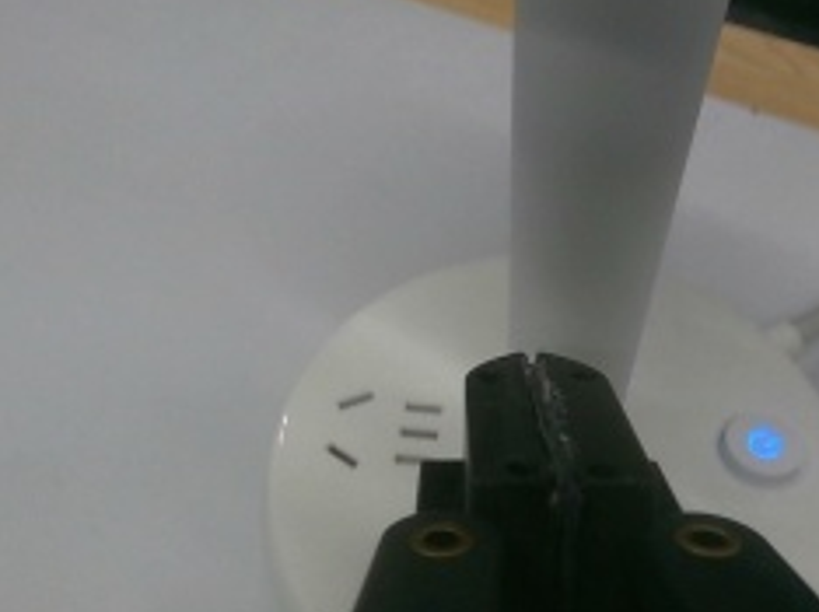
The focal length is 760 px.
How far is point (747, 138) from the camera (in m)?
0.267
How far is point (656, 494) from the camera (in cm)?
7.7
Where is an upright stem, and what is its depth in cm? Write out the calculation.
Position in the image: (607, 155)
Edges: (512, 134), (681, 178)
Size in the image = √((681 − 512)² + (178 − 134)²) = 175 px
True size ≈ 2.2 cm
Depth = focal length × true size / size in the image = 760 × 2.2 / 175 = 9.6 cm
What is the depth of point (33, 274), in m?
0.228
